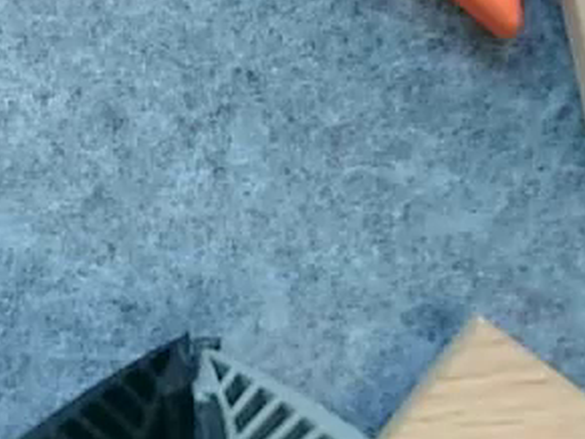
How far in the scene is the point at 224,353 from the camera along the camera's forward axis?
12.6 centimetres

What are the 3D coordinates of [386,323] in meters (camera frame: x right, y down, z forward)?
(0.013, 0.014, 0.126)

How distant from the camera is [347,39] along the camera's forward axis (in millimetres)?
129

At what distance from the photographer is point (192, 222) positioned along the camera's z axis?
0.421 ft

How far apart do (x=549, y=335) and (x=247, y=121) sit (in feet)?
0.17

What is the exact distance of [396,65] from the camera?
0.13 m

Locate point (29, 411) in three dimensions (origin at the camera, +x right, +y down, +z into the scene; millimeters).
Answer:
(-38, 28, 128)

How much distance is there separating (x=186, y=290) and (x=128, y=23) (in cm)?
4.0

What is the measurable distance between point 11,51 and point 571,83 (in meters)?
0.08

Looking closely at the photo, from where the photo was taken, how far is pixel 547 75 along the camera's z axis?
0.13m

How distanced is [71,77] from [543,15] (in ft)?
0.22

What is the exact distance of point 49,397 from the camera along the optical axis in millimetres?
128

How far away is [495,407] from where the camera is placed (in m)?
0.12

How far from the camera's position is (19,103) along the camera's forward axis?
0.13 meters

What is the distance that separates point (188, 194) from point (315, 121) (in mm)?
21

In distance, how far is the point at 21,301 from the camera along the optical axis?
12.9 cm

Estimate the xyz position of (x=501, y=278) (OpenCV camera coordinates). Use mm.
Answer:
(28, 8, 125)
